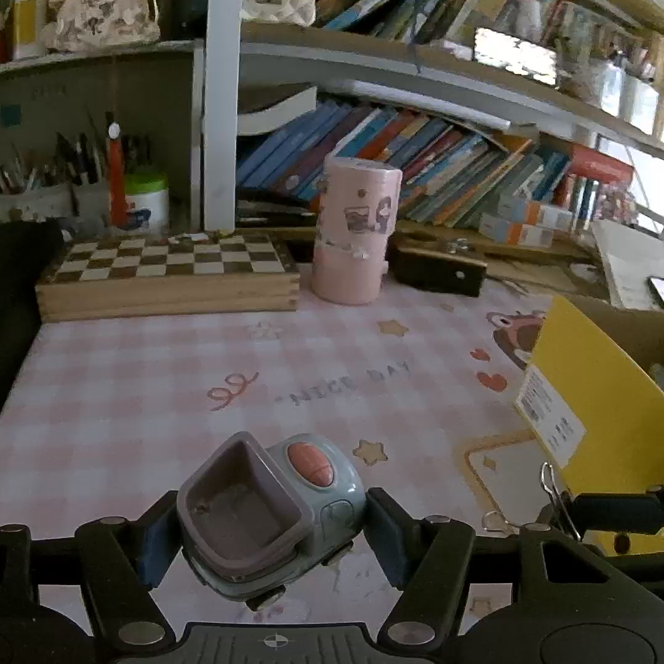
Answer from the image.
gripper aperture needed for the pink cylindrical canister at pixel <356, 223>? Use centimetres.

8.1 cm

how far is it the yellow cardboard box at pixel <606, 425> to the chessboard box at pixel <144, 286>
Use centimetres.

44.4 cm

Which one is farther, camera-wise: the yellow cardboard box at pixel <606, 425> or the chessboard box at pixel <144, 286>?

the chessboard box

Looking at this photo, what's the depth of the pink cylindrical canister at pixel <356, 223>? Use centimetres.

47.6 cm

